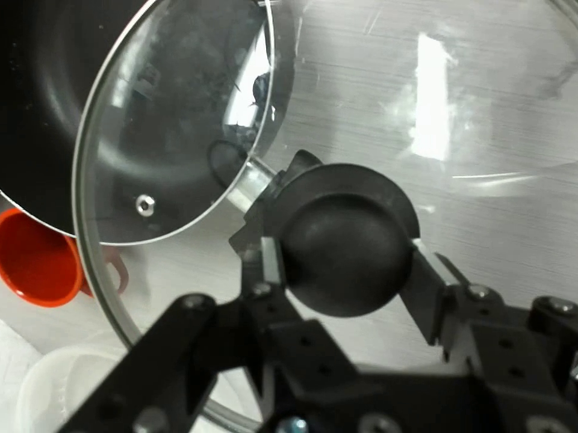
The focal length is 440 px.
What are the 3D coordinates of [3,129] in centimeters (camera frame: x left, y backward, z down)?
(23.1, -34.3, -7.1)

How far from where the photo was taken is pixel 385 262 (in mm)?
154

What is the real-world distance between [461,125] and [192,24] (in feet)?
0.742

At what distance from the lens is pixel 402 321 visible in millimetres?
402

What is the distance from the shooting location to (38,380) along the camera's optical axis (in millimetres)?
474

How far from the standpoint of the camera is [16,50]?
35.9cm

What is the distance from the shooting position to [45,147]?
37.2cm

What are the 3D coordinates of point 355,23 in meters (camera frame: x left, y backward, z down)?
(-0.048, -0.326, -0.141)

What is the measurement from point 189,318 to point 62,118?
0.353 meters

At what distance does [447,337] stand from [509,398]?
0.178 ft

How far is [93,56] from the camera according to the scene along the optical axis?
0.373 m

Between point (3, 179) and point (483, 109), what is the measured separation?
359mm

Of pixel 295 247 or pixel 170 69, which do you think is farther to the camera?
pixel 170 69

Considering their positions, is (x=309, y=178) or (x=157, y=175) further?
(x=157, y=175)

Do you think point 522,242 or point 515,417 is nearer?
point 515,417

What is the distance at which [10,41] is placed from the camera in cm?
35.2

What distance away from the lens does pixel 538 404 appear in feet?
0.265

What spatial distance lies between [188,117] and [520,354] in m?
0.155

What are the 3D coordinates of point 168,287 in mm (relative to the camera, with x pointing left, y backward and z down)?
(124, -447, 73)

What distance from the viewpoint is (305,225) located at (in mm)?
156

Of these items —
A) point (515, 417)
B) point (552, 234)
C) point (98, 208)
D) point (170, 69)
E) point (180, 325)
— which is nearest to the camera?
point (515, 417)

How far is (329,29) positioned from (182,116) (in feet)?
0.597

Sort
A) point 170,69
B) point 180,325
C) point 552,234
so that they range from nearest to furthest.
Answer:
point 180,325 < point 170,69 < point 552,234
